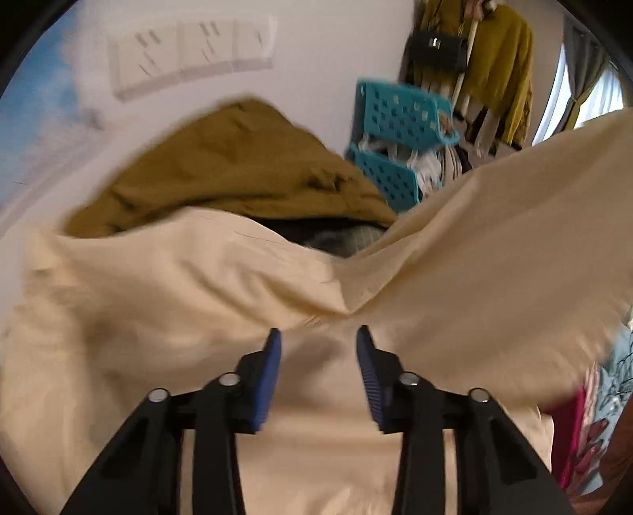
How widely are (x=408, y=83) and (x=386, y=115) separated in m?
0.402

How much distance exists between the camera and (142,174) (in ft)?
0.632

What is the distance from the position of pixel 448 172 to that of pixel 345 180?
765 millimetres

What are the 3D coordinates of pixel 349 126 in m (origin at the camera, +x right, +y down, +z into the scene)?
(0.092, -0.405, 0.600)

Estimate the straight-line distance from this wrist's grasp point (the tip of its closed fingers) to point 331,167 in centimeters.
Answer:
16.9

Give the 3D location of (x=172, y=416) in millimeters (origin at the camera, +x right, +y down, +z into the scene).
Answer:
(-45, 46, 55)

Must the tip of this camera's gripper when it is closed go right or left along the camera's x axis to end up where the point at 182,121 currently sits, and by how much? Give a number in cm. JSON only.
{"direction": "left", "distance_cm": 17.5}

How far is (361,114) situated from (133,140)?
2.041ft

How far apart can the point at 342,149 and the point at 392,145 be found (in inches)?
5.81

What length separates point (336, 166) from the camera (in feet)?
0.767

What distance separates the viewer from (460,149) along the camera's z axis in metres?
0.801

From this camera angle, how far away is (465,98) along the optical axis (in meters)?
0.578

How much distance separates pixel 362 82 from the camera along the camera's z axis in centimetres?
49.1

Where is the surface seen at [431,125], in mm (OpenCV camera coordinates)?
(284, -359, 479)

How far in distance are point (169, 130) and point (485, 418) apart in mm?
369

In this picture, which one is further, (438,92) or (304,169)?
(438,92)

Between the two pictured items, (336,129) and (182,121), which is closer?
(182,121)

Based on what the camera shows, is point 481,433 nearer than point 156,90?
Yes

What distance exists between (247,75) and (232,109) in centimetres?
11.9

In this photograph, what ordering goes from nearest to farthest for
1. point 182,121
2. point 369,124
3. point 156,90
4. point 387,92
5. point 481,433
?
point 481,433 → point 156,90 → point 182,121 → point 387,92 → point 369,124

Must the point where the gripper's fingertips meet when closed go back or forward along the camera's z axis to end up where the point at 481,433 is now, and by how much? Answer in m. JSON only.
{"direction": "back", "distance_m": 0.088}

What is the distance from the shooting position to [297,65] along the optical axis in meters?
0.319

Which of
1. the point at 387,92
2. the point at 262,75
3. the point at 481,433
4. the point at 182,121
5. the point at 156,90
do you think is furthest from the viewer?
the point at 387,92

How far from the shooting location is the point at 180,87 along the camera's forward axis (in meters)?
0.199

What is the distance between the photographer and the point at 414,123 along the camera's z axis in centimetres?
50.0

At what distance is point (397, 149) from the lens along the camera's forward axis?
2.006 feet

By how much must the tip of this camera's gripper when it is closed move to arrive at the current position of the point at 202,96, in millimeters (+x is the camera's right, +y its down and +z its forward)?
(-152, -263, 103)
